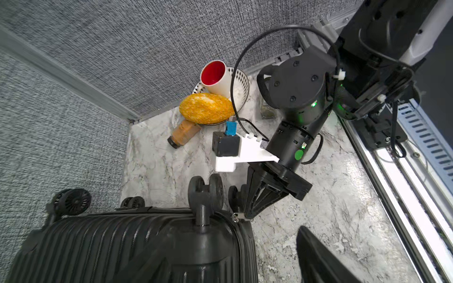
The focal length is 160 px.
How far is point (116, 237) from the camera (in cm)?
22.1
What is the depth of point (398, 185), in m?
0.308
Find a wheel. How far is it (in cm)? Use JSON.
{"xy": [134, 202], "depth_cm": 45.3}
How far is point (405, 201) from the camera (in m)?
0.297
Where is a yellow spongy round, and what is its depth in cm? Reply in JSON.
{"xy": [205, 108], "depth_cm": 42.8}
